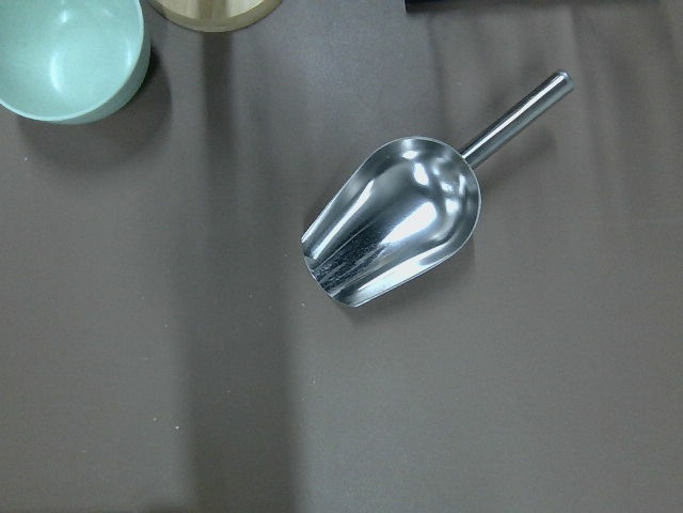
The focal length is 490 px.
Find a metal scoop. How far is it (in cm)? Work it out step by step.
Pixel: (403, 213)
Edges: (402, 138), (478, 214)
Span in the image = √((478 − 402)² + (214 − 138)²) = 107 px
Real span ≈ 8.1 cm
Distance = focal length × real span ÷ span in the image = 490 × 8.1 ÷ 107 = 37.1 cm
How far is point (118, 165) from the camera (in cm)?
42.0
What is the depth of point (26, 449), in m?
0.405
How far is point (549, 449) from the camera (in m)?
0.391
